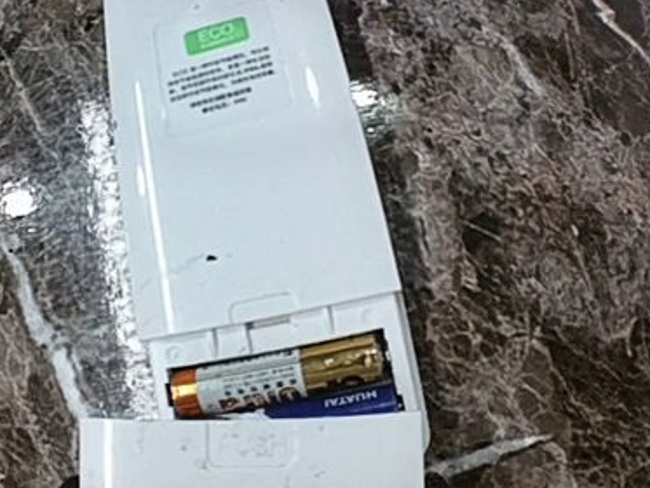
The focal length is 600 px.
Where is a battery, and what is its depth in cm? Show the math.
Position in the image: (264, 380)
Edge pixels: (171, 398), (383, 357)
Size in the image = sqrt((383 - 171)^2 + (398 - 357)^2) = 216 px
Physical size: about 4.3 cm
Distance = focal length * physical size / size in the image = 600 * 4.3 / 216 = 11.9 cm
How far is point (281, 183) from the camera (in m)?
0.121
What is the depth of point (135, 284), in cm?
12.2
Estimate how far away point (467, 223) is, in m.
0.128
